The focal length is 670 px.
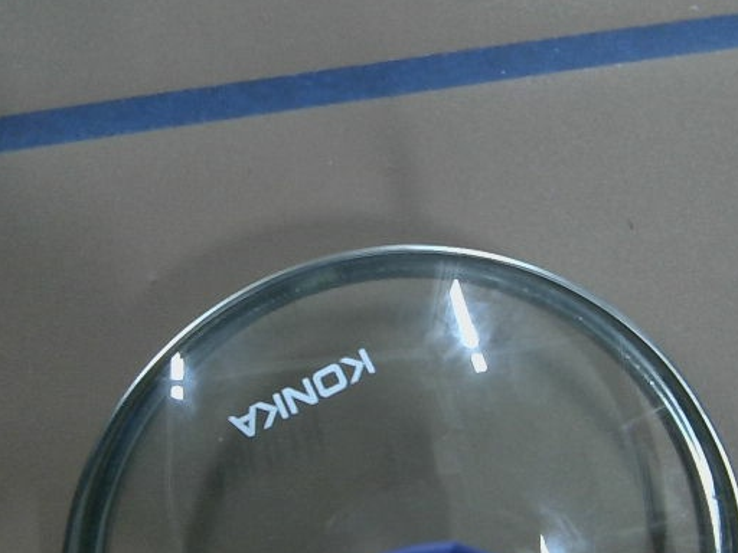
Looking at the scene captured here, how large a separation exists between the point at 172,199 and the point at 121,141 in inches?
0.83

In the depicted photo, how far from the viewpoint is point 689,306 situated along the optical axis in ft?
0.625

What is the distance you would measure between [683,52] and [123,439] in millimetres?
191

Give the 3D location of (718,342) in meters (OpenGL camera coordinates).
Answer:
(0.101, -0.019, -0.190)

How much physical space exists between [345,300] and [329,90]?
5.9 cm

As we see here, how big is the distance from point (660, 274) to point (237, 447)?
129 mm

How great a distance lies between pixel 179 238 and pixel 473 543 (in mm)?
119

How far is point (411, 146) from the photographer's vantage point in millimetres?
190

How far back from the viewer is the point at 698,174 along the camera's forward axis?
7.54 inches

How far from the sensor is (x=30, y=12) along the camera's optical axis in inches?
7.47

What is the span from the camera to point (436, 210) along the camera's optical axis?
19.0 centimetres

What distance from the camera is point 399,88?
19.1cm

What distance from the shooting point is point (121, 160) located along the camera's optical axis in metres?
0.189

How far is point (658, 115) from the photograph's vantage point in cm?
19.2

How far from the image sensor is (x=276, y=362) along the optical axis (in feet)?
0.606

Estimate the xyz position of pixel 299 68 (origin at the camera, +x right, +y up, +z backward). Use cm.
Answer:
(-2.0, 5.8, -19.0)

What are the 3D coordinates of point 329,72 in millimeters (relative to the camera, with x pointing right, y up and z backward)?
(-11, 57, -191)

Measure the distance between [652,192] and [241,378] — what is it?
128mm
